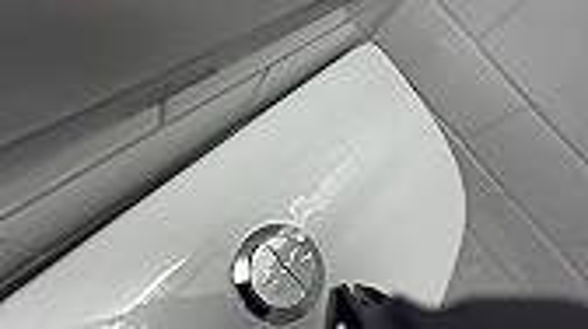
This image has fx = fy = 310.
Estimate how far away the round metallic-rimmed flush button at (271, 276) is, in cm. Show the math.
Physical size ≈ 5.7 cm
Opposite edges: (240, 292), (318, 253)
Size in pixels = √((318 − 240)² + (292 − 253)²) = 87 px
Distance = focal length × physical size / size in pixels = 310 × 5.7 / 87 = 20.3 cm
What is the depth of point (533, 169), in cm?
31.9
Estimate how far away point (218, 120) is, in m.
0.22
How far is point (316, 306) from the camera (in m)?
0.20
